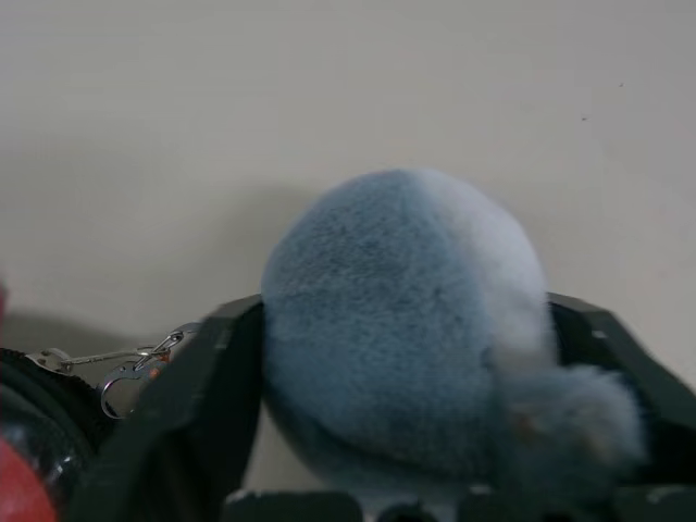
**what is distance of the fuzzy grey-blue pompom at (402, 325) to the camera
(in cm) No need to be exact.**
Somewhere near 7 cm.

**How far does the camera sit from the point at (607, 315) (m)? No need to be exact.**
It's 0.08 m away.

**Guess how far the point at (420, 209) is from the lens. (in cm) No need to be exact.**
Roughly 8 cm.

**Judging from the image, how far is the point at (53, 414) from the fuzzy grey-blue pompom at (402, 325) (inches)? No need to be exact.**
Close to 3 in.

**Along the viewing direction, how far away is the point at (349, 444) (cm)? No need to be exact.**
8 cm, roughly.

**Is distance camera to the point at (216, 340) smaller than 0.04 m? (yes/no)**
no

